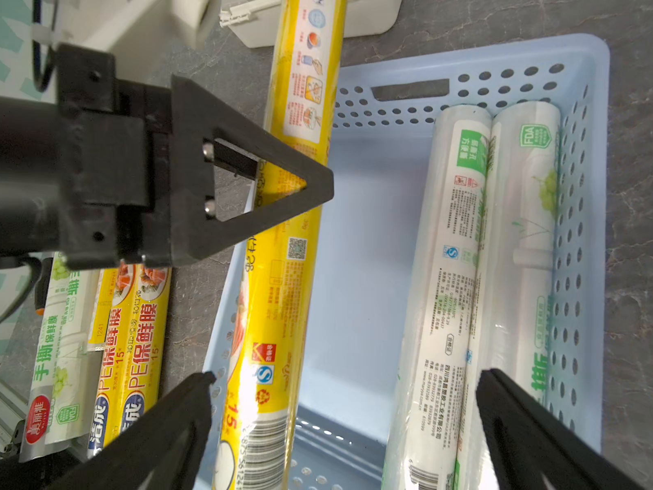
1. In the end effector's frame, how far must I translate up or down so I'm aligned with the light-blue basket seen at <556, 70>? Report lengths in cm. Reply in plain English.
For the arm to point straight at the light-blue basket seen at <556, 70>, its up/down shift in the tool frame is 10.1 cm up.
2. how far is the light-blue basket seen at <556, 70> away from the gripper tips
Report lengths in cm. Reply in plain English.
Around 24.1 cm to the light-blue basket seen at <556, 70>.
